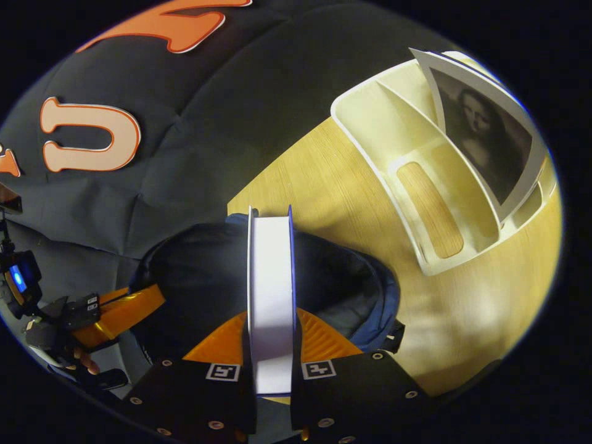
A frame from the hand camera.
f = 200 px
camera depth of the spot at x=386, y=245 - 306 millimetres
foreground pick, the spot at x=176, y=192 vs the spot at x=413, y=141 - The spot at x=413, y=141
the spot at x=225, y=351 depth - 79 millimetres
